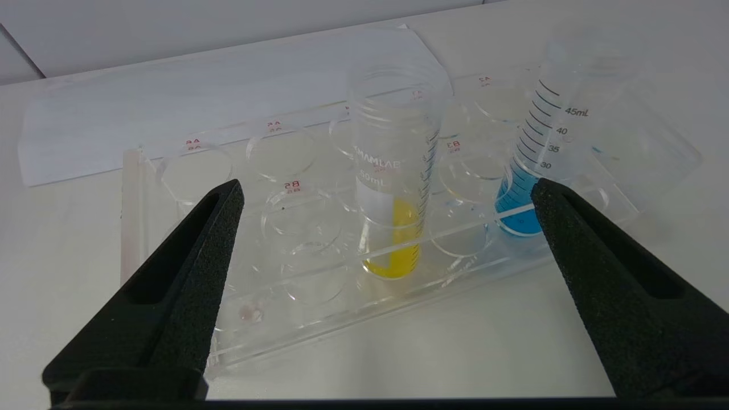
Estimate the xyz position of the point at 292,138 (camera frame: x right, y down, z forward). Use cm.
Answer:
(-4.9, -4.5, 26.2)

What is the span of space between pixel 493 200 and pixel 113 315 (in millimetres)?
215

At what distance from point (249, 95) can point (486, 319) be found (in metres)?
0.23

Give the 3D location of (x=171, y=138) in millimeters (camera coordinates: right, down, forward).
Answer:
(-134, -45, 257)

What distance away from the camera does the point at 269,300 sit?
197mm

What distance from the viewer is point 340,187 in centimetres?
24.0

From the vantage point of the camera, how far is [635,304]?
73 millimetres

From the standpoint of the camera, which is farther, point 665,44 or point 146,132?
point 665,44

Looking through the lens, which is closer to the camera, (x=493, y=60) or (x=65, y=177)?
(x=65, y=177)

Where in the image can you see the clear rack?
[319, 319]

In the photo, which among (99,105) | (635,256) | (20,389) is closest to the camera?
(635,256)

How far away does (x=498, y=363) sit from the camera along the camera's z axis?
0.608ft

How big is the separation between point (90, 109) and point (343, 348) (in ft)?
0.82

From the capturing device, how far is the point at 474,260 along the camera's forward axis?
21.5 cm

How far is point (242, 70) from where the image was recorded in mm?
299

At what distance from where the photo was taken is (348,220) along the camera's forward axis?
0.23 metres

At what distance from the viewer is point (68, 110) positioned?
26.3 centimetres

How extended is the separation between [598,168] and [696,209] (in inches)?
2.51
